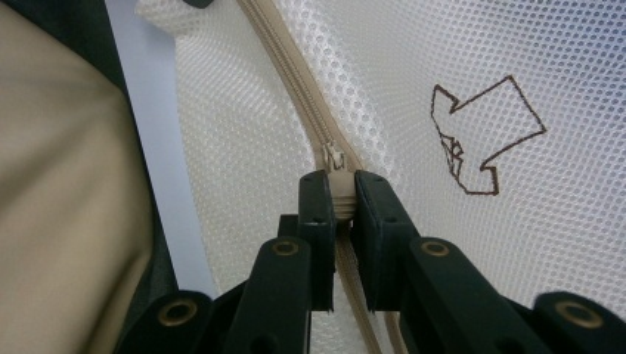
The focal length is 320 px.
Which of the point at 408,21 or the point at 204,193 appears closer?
the point at 204,193

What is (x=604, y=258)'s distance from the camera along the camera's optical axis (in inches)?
6.28

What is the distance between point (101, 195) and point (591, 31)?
0.311 metres

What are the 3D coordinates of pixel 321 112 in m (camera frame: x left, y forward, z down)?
(-0.003, 0.098, -0.020)

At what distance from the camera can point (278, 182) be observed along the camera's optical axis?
108 millimetres

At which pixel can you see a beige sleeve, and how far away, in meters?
[67,207], 0.209 meters

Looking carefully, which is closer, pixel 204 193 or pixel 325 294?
pixel 325 294

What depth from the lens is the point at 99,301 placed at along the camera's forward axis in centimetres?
20.1

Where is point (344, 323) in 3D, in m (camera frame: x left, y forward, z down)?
(-0.010, 0.098, 0.045)

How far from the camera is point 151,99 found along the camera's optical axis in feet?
0.574

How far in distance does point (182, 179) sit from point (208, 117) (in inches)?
1.98

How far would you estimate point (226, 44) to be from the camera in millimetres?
125

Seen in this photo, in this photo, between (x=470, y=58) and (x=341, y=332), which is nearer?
(x=341, y=332)

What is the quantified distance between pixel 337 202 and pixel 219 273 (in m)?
0.069

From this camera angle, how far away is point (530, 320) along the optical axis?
5.7cm

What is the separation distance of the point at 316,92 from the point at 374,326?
7.3 centimetres

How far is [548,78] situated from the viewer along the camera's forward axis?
0.558 feet

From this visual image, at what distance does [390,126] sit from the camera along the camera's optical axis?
0.114 m
